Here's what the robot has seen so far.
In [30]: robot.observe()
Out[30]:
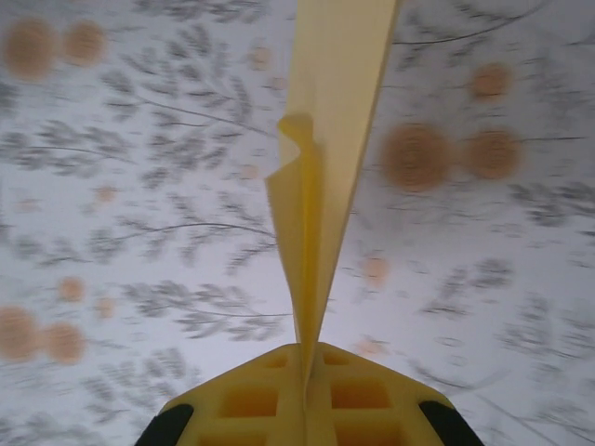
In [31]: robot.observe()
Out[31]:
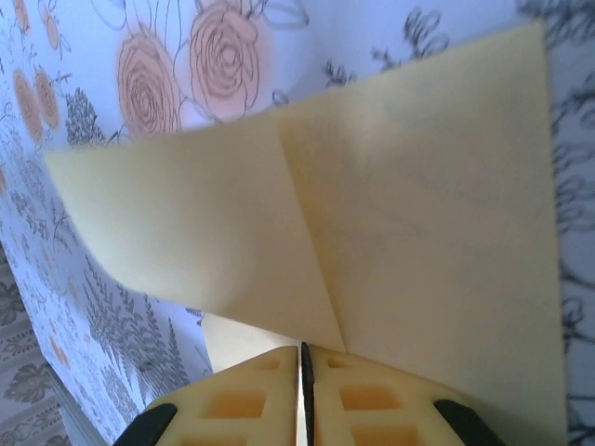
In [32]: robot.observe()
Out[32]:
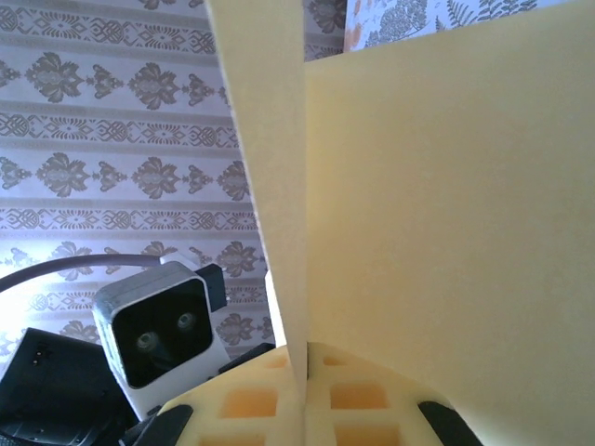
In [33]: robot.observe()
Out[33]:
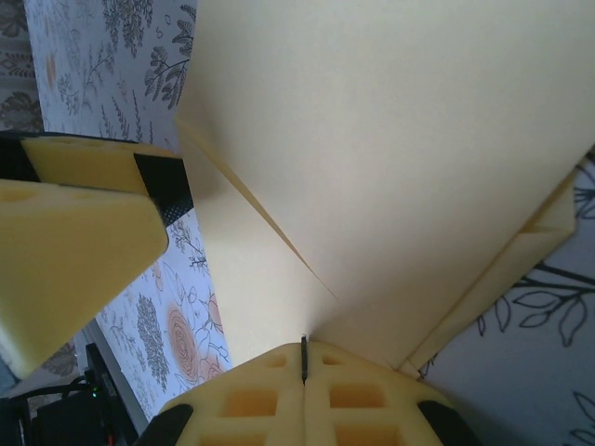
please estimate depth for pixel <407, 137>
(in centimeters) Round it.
6 centimeters
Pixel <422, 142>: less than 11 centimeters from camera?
Yes
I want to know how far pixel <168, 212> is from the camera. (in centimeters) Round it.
13 centimeters
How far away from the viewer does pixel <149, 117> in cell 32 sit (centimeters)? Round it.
56 centimeters
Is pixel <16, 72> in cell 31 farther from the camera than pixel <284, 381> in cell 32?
Yes
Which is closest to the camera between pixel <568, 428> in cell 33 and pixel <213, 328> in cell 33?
Pixel <568, 428> in cell 33
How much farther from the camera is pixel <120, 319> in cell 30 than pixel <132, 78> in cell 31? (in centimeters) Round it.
12 centimeters
